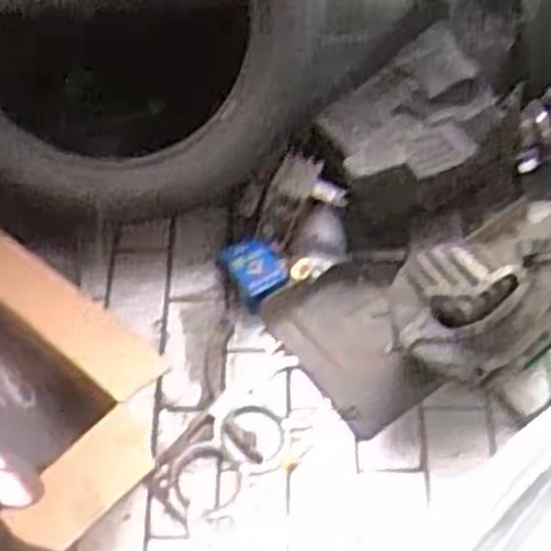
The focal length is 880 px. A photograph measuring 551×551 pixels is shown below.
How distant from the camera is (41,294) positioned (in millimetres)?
1266

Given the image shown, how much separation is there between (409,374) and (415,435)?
4.40 inches

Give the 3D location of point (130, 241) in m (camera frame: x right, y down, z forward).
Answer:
(-0.250, -0.058, 1.508)

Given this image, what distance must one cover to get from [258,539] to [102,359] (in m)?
0.348

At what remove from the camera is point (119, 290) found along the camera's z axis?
1.459 meters

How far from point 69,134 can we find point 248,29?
0.461 m

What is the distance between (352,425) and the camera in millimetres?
1375

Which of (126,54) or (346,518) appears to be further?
(126,54)

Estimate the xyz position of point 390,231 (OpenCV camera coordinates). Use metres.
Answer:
(0.196, -0.076, 1.510)

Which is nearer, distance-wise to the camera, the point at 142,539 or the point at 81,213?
the point at 142,539

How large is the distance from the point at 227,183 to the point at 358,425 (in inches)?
18.17

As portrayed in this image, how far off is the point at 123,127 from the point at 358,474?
0.911 m

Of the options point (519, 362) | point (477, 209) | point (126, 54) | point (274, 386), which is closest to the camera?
point (519, 362)

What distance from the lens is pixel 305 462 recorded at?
4.380 feet

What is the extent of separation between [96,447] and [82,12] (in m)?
0.974

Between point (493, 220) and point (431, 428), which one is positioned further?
point (493, 220)

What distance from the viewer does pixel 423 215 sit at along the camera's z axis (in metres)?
1.503

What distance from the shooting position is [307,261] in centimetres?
151.7

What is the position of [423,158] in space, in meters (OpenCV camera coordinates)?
(0.241, -0.192, 1.442)

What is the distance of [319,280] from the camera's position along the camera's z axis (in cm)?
146.3

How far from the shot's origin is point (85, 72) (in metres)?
1.792

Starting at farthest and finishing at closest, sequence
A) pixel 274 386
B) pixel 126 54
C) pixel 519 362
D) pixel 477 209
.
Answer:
pixel 126 54
pixel 477 209
pixel 274 386
pixel 519 362

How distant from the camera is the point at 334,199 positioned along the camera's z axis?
4.960ft
